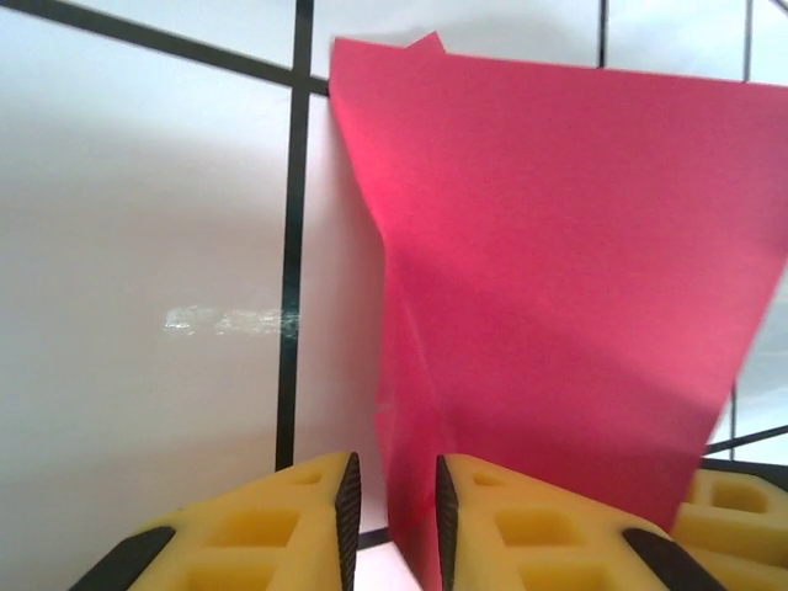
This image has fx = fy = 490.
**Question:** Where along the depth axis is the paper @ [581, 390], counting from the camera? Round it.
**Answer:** approx. 10 cm

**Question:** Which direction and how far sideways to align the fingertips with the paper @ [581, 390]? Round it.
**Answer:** right 4 cm

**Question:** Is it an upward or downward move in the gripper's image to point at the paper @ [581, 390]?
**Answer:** up

